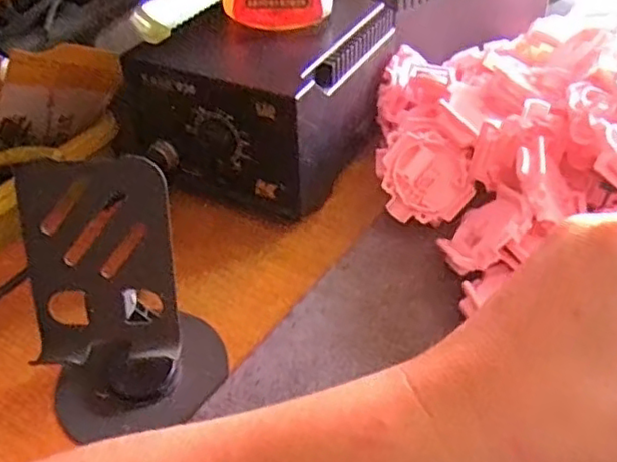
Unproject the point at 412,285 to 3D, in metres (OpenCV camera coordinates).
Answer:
(0.056, 0.029, 0.350)

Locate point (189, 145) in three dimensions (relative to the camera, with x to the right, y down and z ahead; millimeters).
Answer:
(-71, -51, 392)

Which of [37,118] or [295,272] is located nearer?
[295,272]

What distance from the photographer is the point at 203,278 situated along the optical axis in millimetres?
363

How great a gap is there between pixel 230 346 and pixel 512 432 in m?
0.18

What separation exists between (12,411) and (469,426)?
0.751ft

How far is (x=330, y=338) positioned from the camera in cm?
32.7

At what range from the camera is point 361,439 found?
0.613 feet

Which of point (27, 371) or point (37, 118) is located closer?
point (27, 371)

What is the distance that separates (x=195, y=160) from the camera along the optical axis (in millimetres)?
398

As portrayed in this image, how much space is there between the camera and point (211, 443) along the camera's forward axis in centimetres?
20.6

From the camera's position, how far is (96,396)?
30.7 centimetres

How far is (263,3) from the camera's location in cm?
38.4

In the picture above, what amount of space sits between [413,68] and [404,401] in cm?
28.9

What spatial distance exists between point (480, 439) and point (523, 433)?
12mm

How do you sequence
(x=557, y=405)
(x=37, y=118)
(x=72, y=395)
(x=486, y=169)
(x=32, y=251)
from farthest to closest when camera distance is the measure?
(x=37, y=118) > (x=486, y=169) > (x=72, y=395) > (x=32, y=251) > (x=557, y=405)

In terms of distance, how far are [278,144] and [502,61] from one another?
149 mm

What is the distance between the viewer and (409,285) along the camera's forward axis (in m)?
0.35

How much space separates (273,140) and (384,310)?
0.11 meters

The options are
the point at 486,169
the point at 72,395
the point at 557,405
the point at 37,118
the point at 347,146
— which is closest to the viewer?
the point at 557,405

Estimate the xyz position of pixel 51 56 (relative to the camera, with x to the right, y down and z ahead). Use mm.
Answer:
(-159, -108, 407)

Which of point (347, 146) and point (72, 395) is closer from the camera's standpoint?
point (72, 395)

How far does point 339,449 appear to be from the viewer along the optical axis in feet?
0.61
